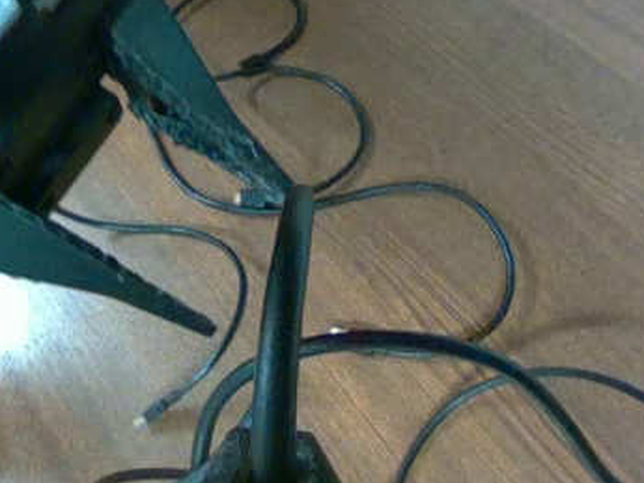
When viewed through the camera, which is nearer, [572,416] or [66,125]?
[66,125]

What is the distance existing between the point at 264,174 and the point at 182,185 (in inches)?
13.00

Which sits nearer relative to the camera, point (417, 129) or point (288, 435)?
point (288, 435)

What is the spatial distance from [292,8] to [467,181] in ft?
0.822

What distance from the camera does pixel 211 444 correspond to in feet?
1.340

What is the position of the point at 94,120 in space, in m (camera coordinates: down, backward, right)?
(-0.042, -0.206, -0.080)

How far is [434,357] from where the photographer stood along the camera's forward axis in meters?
0.425

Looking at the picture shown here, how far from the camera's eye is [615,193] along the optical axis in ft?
1.538

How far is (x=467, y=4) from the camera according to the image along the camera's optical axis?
56.6cm

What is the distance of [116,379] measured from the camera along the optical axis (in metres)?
0.435

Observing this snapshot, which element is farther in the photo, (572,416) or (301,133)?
(301,133)

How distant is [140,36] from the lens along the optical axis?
6.68 inches

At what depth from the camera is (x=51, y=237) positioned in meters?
0.162

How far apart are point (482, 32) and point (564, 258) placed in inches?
8.85

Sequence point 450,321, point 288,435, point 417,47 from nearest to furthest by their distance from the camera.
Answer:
point 288,435
point 450,321
point 417,47

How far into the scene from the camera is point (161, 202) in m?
0.499

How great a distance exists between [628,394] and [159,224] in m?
0.357

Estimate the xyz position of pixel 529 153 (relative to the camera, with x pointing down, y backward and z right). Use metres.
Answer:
(-0.069, -0.490, 0.162)

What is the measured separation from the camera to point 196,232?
0.478m

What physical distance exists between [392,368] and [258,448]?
0.351 metres

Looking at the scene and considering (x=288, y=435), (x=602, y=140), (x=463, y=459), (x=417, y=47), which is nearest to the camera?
(x=288, y=435)

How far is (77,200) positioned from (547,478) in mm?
413

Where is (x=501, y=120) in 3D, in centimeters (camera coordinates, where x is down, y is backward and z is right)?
(-9.9, -50.7, 14.6)
